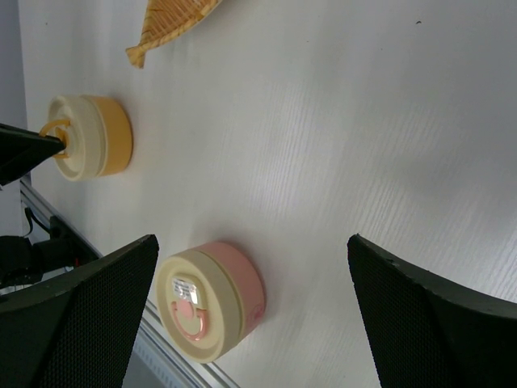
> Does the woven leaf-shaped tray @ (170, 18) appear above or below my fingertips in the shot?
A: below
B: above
B
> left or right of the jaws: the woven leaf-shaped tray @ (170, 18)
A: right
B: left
B
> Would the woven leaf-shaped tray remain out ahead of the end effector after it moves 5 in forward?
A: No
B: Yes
B
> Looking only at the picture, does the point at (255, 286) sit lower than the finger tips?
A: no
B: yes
B
